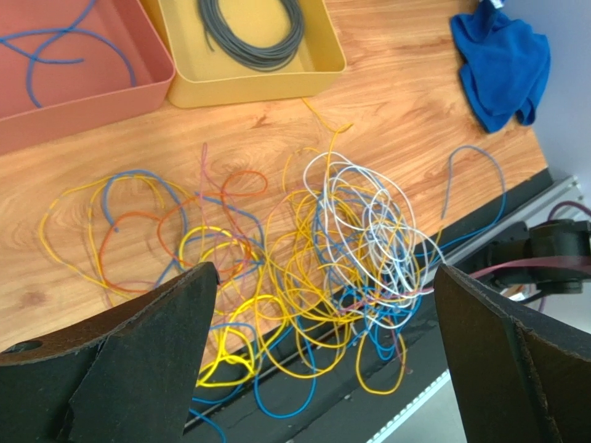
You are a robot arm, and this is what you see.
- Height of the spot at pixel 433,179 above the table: 0.0in
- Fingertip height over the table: 9.9in
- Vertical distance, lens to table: 15.0in
